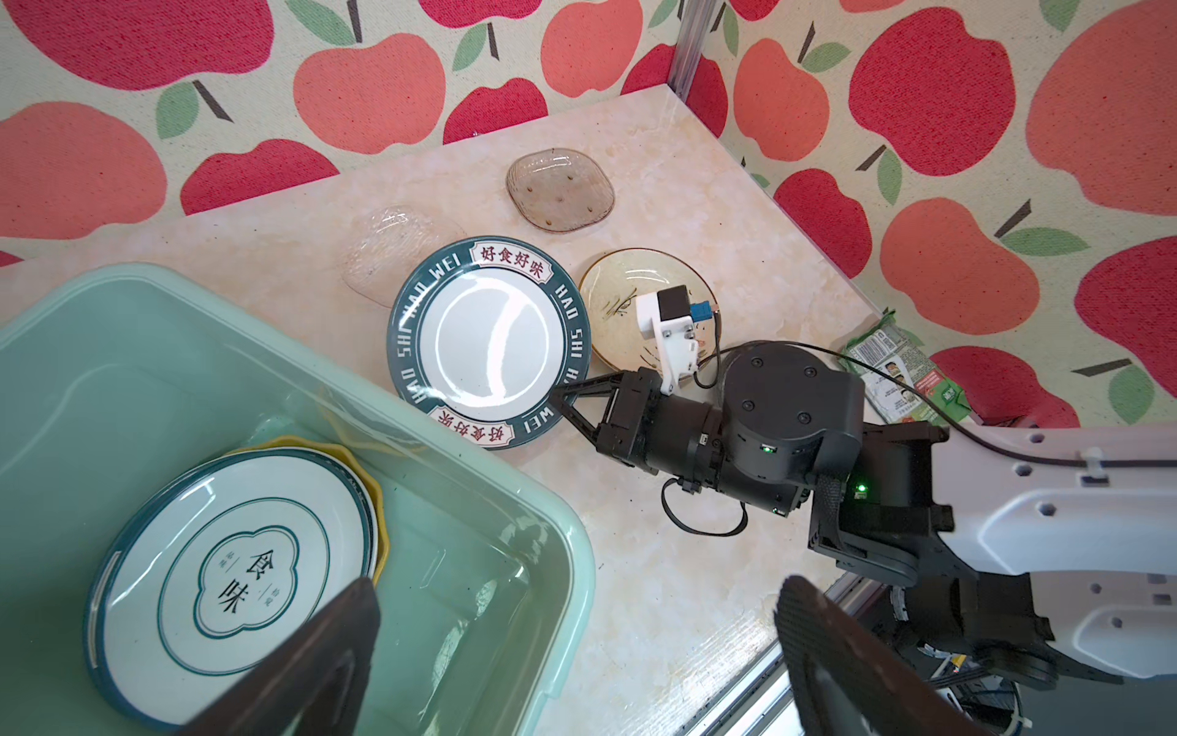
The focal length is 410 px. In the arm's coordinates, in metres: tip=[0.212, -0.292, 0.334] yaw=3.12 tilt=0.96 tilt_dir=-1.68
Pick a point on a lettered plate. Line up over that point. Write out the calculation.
Lettered plate: at (491, 338)
Where the gripper would land: (541, 597)
Offset right in the picture: about -0.050 m
Offset up in the picture: about 0.200 m
Picture right, in the arm's axes = (cos(yaw), sin(yaw)) = (cos(3.12), sin(3.12)) = (-1.000, 0.022)
Picture up, in the arm's axes = (-sin(yaw), cos(yaw)) = (-0.022, -1.000)
Move = offset right * picture right + offset up * picture up = -0.050 * (-1.000, 0.022) + 0.200 * (-0.022, -1.000) = (0.046, -0.201) m
New position = tip + move = (0.212, -0.292) + (0.046, -0.201) = (0.258, -0.493) m
Distance to move = sqrt(0.046^2 + (-0.201)^2) = 0.206 m
Lined up already (within 0.02 m)? 0.206 >= 0.02, so no
